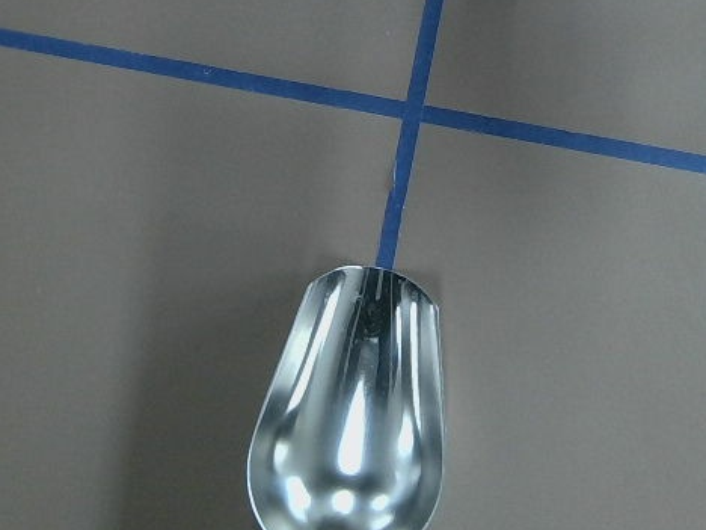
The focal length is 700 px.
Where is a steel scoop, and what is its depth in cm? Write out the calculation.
Position in the image: (349, 434)
Endpoints: (261, 412), (442, 412)
Size in pixels = 442 - 261 = 181 px
True size ~ 9.4 cm
Depth = focal length * true size / size in pixels = 700 * 9.4 / 181 = 36.4 cm
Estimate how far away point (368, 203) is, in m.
0.39
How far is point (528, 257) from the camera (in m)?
0.39
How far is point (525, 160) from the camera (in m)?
0.39
